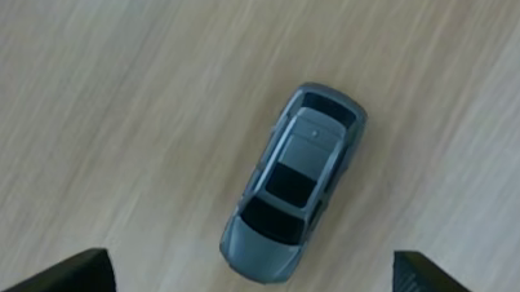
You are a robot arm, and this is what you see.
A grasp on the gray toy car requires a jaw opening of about 1 inch.
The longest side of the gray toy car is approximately 3 inches.
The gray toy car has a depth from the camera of 6 inches.
